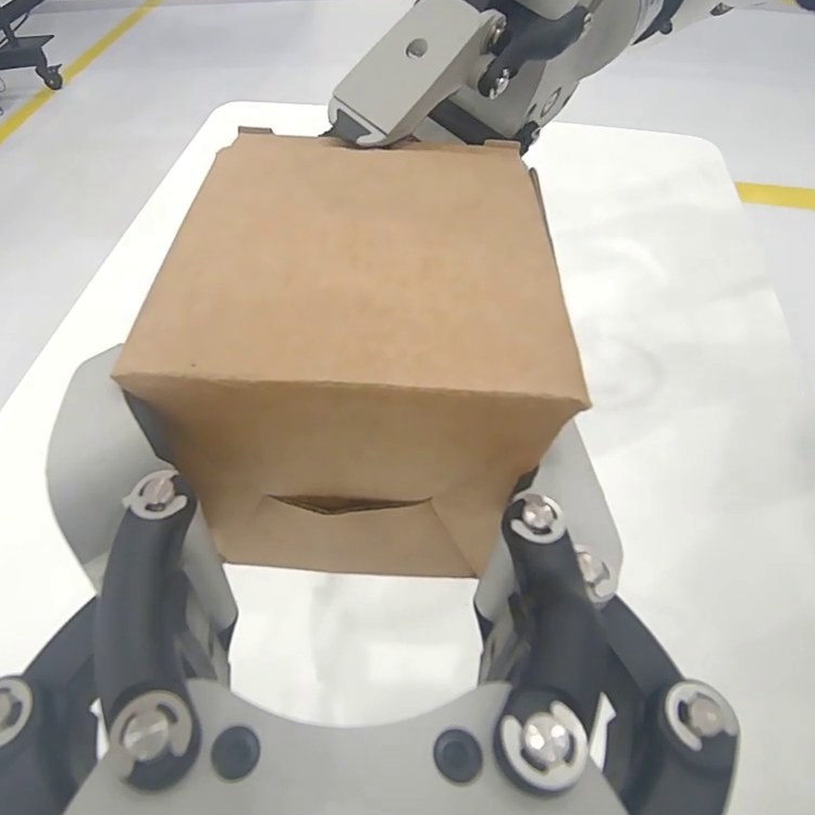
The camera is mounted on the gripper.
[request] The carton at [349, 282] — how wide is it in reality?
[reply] 7.9 centimeters.
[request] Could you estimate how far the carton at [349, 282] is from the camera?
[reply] 9.9 centimeters.
